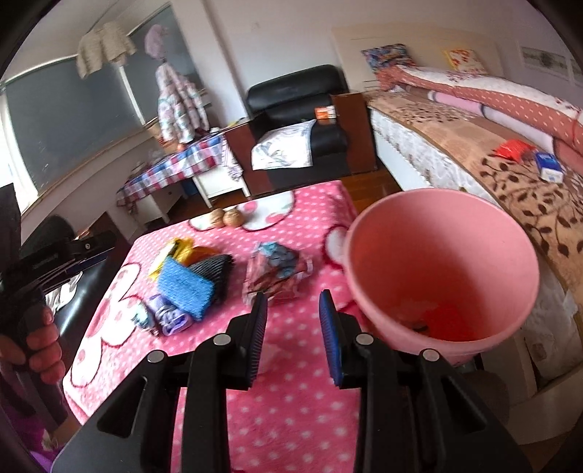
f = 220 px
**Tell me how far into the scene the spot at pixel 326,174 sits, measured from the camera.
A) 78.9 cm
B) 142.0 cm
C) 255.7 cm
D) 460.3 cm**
B

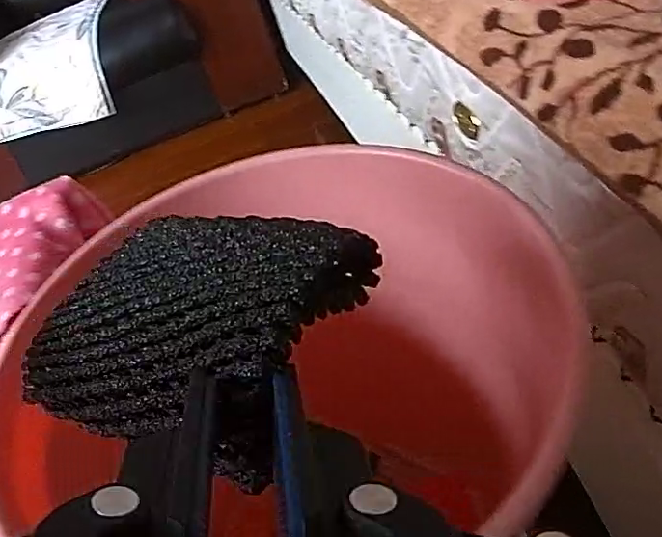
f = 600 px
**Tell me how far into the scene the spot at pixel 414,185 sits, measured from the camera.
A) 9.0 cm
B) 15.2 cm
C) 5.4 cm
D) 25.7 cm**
D

